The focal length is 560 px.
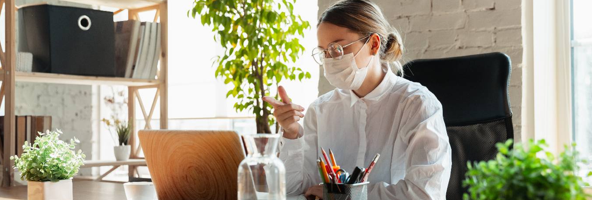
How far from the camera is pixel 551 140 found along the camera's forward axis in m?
2.12

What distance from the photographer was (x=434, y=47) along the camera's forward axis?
7.12 feet

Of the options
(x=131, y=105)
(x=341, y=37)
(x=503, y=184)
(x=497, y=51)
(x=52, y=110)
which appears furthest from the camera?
(x=52, y=110)

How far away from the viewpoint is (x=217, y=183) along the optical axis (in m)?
0.99

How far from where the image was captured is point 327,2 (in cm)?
250

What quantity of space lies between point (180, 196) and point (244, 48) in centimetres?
180

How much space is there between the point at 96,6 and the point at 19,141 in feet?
5.96

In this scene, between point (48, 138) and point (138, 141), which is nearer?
point (48, 138)

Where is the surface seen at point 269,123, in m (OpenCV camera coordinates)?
(-0.14, 0.12, 2.85)

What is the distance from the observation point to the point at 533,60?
6.67 ft

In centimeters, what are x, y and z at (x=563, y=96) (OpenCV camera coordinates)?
(103, -1, 214)

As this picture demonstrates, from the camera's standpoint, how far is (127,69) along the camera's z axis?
2.71 metres

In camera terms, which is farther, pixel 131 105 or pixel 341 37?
pixel 131 105

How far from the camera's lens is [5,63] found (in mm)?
2187

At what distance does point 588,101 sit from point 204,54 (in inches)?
87.4

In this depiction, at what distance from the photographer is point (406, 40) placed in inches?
88.3

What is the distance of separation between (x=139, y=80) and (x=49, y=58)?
0.45 metres

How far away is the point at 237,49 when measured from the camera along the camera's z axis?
3.11 meters

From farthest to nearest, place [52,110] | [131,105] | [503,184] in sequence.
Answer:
[52,110] > [131,105] > [503,184]

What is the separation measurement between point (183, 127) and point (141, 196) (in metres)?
2.59

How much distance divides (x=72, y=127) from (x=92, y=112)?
182 millimetres

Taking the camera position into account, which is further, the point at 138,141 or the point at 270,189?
the point at 138,141

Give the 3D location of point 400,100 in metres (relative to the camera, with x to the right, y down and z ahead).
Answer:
(0.27, 0.00, 1.46)
